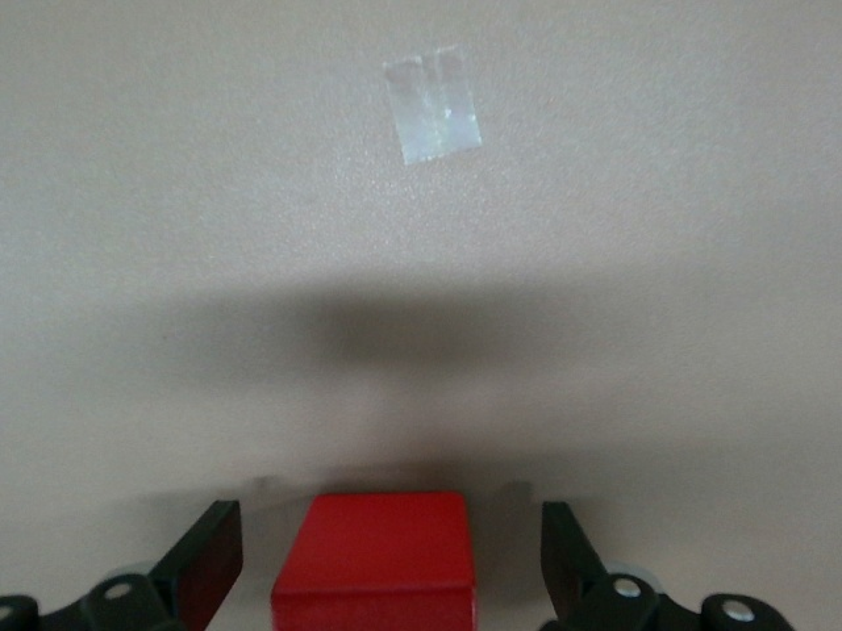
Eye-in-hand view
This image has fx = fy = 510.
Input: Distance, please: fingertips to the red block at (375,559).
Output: The red block at (375,559) is 3 cm away.
